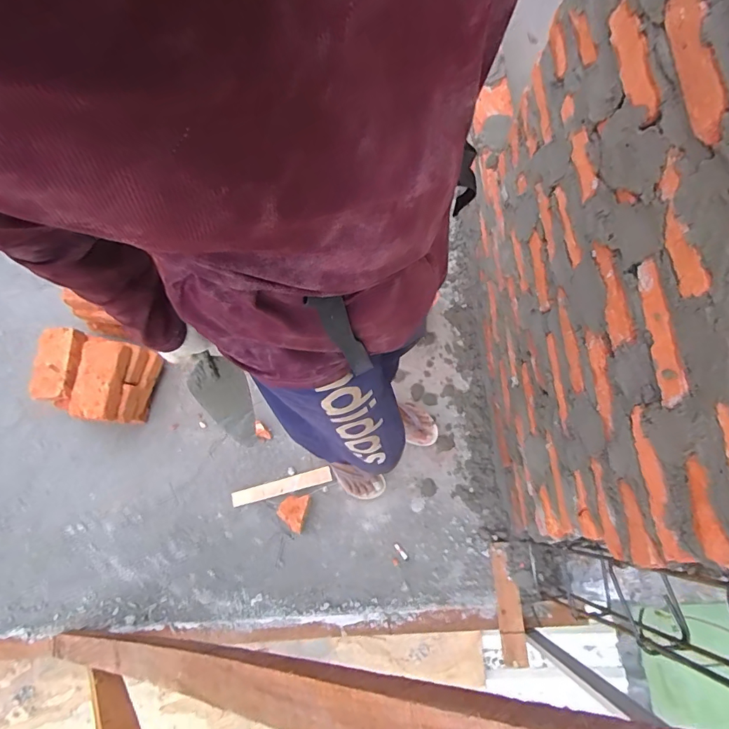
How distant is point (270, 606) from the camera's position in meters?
1.119

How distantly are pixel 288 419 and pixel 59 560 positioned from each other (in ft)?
3.105

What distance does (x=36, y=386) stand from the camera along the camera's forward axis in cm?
114.8

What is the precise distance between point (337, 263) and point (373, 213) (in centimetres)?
5.0

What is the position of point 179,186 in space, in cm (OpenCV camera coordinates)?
(-8.3, -8.0, 20.4)

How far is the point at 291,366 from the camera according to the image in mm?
499

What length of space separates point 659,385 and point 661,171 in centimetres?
24.1

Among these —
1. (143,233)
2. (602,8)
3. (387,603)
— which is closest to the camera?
(143,233)

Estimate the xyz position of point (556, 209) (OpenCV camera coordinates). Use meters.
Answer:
(0.330, -0.265, 0.767)

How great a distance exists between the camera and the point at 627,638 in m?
1.818

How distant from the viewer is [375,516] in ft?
3.914

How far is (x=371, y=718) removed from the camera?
34.9 centimetres

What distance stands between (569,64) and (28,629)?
5.630 feet

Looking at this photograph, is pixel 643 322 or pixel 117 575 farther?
pixel 117 575

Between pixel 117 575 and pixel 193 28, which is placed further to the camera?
pixel 117 575

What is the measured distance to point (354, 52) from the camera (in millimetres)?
194

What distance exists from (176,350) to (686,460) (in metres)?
0.648

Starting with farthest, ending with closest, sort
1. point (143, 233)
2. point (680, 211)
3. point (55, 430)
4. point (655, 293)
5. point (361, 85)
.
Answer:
point (55, 430), point (655, 293), point (680, 211), point (143, 233), point (361, 85)

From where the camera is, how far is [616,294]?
0.597 meters

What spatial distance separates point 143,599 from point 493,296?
1230 millimetres

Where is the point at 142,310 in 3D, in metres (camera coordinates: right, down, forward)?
(-0.275, -0.066, 0.556)

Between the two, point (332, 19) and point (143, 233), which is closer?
point (332, 19)

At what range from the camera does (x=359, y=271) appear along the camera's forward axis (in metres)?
0.337
